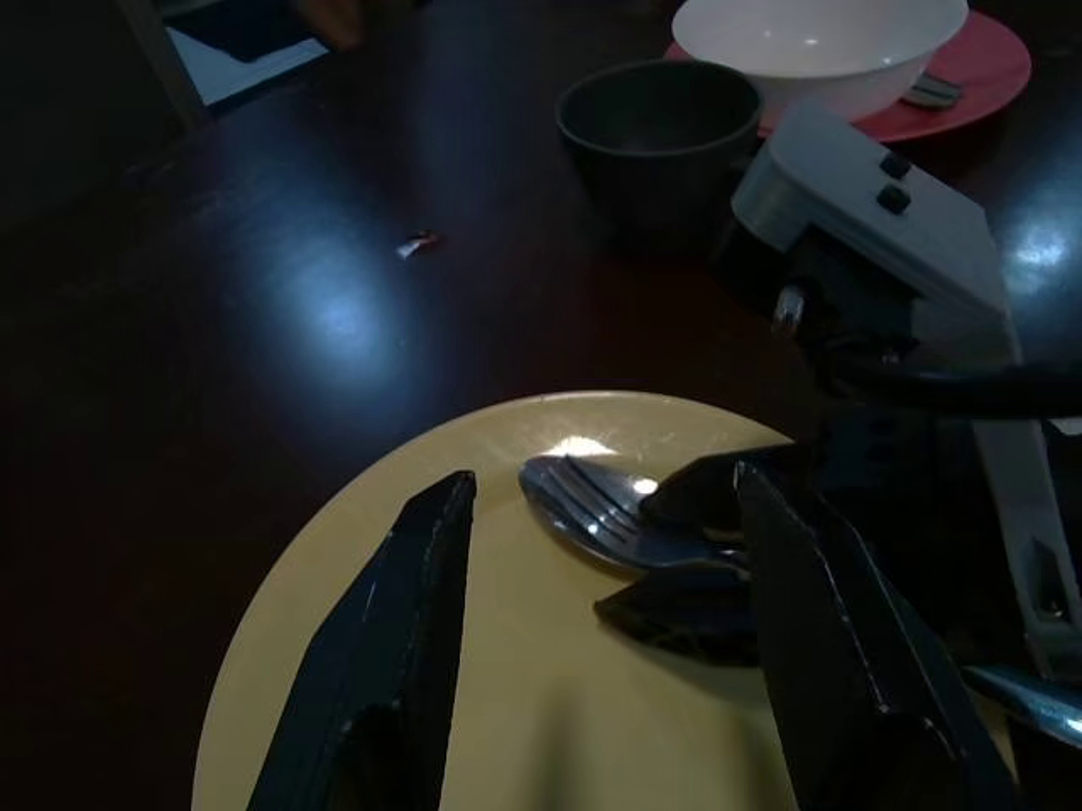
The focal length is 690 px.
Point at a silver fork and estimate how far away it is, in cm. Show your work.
Location: (568, 489)
Endpoints: (522, 467), (692, 565)
Span in the image = sqrt((692 - 522)^2 + (565 - 467)^2) = 196 px
Physical span ≈ 6.7 cm
Distance = focal length * physical span / span in the image = 690 * 6.7 / 196 = 23.6 cm
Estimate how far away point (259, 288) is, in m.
0.360
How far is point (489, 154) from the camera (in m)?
0.427
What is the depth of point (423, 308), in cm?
32.8
